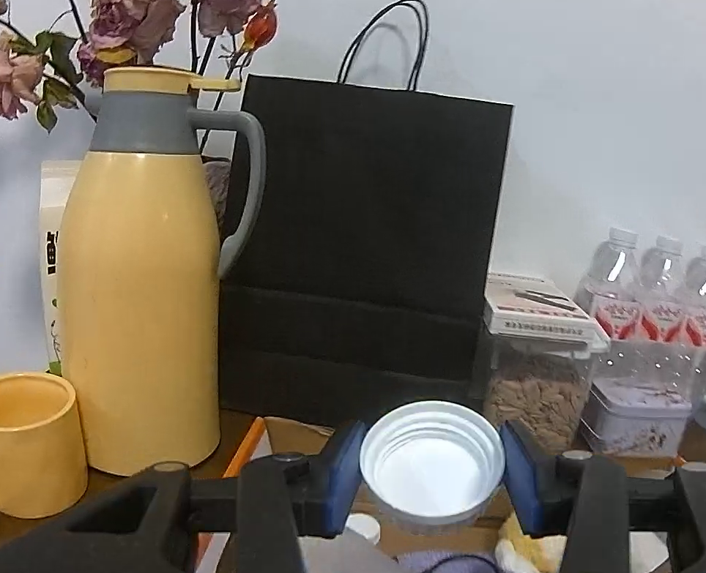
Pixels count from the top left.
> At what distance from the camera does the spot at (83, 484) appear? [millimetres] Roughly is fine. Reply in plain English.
Approximately 370 mm.
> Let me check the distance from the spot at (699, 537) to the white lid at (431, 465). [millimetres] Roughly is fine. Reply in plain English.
Looks like 78 mm.
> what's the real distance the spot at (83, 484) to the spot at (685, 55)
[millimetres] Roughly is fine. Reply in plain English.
Roughly 757 mm in a straight line.
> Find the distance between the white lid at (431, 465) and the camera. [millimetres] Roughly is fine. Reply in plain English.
About 134 mm.
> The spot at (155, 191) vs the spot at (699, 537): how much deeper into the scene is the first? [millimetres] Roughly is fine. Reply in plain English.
314 mm behind.
